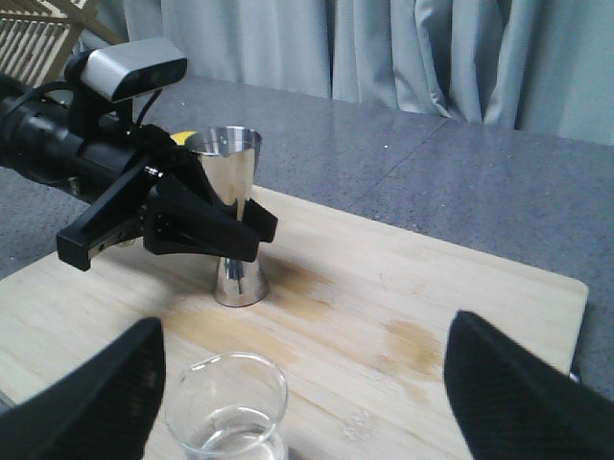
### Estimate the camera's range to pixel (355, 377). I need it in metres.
0.271 m

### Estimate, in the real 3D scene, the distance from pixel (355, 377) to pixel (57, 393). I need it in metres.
0.213 m

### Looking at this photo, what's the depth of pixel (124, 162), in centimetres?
29.8 cm

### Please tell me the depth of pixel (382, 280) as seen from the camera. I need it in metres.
0.345 m

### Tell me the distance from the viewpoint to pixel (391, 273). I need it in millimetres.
352 mm

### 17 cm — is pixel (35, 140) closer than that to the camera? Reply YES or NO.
NO

